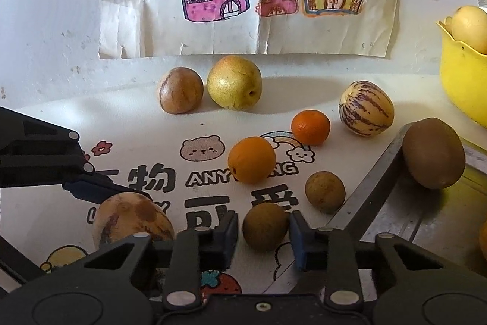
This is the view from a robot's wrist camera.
**Question:** If the camera image were flipped horizontally, on which side of the striped melon would the pale fruit @ [234, 81] appear, left or right?
**Answer:** Right

**Question:** In a frame centered on the orange fruit @ [253, 158] with image x pointing right, is the x coordinate of the striped melon positive or negative?
**Answer:** Positive

**Question:** If you convert top-origin pixel y to y-up coordinates using y' = height - y, which has the smaller y', the orange fruit @ [253, 158] or the brown fruit @ [180, 89]?
**Answer:** The orange fruit

